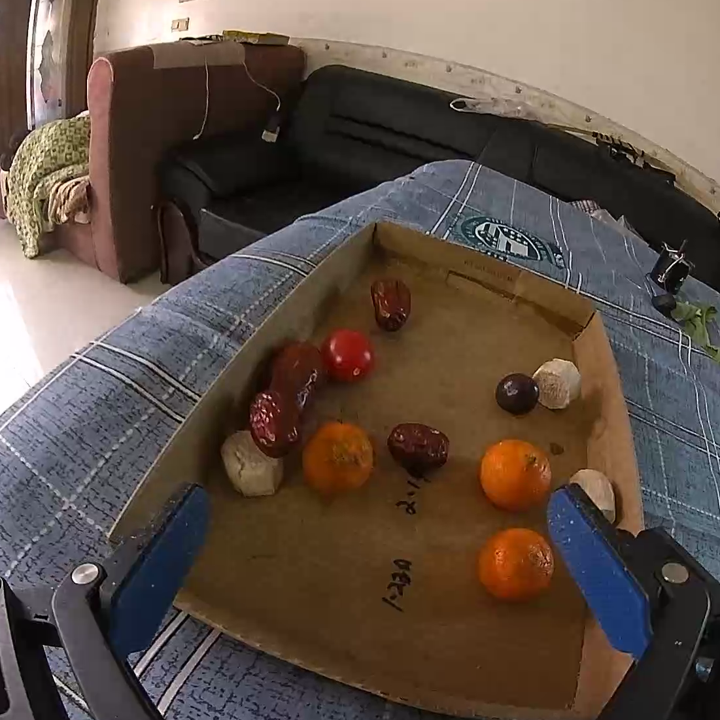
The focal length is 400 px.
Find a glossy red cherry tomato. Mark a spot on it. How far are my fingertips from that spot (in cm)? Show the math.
Where the fingertips would meet: at (379, 473), depth ≈ 13.1 cm
Glossy red cherry tomato: at (348, 355), depth ≈ 20.9 cm
Ahead = object depth − fingertip depth = 20.9 − 13.1 = 7.8 cm
Right of the fingertips ≈ -1.6 cm
Down from the fingertips ≈ -4.2 cm
Distance = √(ahead² + right² + down²) = √(7.8² + (-1.6)² + (-4.2)²) = 9.0 cm
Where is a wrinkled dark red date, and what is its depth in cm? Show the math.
Pixel: (418, 446)
Edge pixels: (389, 434), (445, 463)
Size in pixels = √((445 − 389)² + (463 − 434)²) = 63 px
True size ≈ 3.1 cm
Distance = focal length × true size ÷ size in pixels = 400 × 3.1 ÷ 63 = 19.7 cm
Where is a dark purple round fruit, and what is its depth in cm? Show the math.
Pixel: (516, 393)
Edge pixels: (508, 413), (527, 375)
Size in pixels = √((527 − 508)² + (413 − 375)²) = 42 px
True size ≈ 2.5 cm
Distance = focal length × true size ÷ size in pixels = 400 × 2.5 ÷ 42 = 23.8 cm
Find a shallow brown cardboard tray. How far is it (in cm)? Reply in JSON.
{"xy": [605, 668], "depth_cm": 11.7}
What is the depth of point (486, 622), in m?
0.142
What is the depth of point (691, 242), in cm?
105.8
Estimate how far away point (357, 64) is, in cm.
138.8
